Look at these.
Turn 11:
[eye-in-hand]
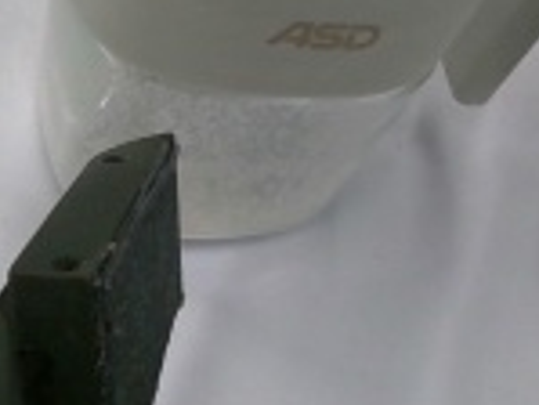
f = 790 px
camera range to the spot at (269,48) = 0.13 meters
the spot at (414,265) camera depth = 0.20 meters
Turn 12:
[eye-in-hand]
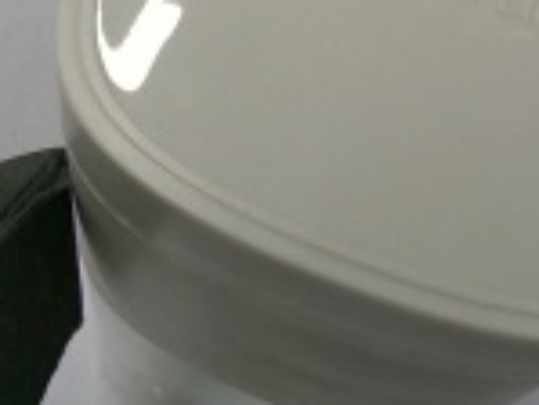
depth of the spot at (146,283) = 0.08 meters
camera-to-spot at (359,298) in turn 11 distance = 0.20 meters
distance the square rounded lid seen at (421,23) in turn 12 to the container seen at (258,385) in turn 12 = 0.04 meters
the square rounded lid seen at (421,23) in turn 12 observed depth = 0.07 meters
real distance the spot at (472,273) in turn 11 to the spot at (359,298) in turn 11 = 0.03 meters
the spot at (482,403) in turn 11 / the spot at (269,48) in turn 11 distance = 0.11 meters
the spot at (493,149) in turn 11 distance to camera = 0.23 meters
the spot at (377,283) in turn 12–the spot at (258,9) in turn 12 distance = 0.03 meters
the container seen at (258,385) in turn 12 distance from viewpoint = 0.09 meters
